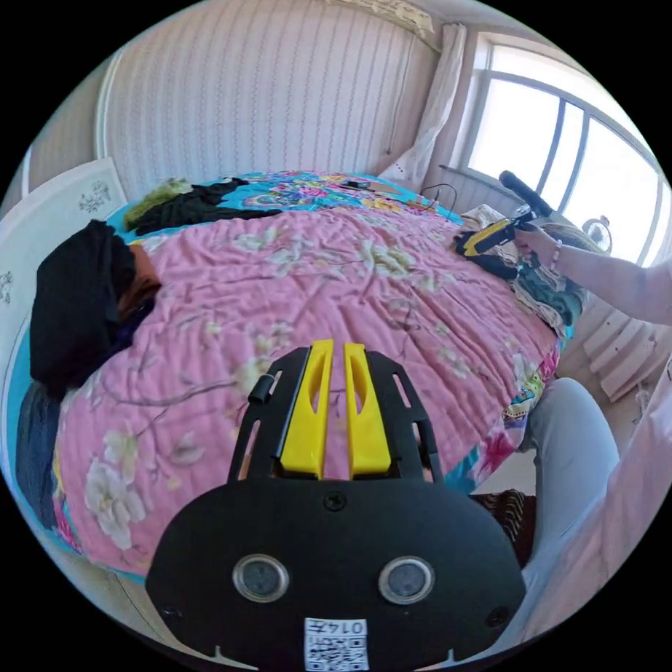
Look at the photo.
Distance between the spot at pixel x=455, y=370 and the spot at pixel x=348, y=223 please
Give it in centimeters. 57.7
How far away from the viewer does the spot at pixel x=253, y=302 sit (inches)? 13.8
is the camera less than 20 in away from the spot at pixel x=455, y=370 yep
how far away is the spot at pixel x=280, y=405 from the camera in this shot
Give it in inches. 3.1
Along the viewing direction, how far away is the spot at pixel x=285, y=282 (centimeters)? 40.2
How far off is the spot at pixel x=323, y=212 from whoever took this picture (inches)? 28.2
